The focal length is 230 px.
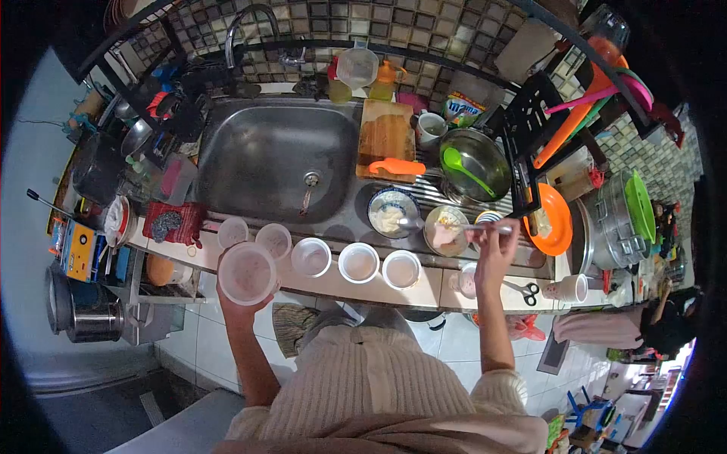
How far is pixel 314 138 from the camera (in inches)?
27.17

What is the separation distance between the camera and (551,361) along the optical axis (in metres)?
1.180

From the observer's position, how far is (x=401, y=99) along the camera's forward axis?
1.958 ft

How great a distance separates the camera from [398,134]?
0.518 meters

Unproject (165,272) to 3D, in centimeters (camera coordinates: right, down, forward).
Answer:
(-112.1, 23.2, 103.4)

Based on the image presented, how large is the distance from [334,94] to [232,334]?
2.068ft

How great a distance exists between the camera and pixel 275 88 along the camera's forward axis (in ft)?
1.973

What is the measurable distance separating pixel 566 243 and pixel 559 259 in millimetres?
55

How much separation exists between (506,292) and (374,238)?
1.199 ft

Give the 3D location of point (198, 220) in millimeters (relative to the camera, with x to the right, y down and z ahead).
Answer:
(-404, -35, 506)

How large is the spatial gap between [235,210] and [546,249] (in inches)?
37.51

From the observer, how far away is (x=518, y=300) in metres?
0.472

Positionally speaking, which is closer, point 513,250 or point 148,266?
point 513,250

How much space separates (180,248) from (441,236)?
0.655 metres

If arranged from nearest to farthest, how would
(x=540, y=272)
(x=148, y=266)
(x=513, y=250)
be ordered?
(x=513, y=250) → (x=540, y=272) → (x=148, y=266)

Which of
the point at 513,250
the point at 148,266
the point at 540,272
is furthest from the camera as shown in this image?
the point at 148,266

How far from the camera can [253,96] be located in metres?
0.607

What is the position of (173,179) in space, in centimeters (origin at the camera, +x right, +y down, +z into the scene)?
(-48.4, -14.6, 47.3)

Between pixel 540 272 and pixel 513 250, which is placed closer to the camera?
pixel 513 250

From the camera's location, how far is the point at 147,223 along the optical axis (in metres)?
0.467

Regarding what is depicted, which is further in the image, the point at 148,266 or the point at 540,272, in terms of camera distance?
the point at 148,266

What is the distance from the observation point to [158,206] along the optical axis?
495 mm

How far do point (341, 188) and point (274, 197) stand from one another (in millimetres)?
207
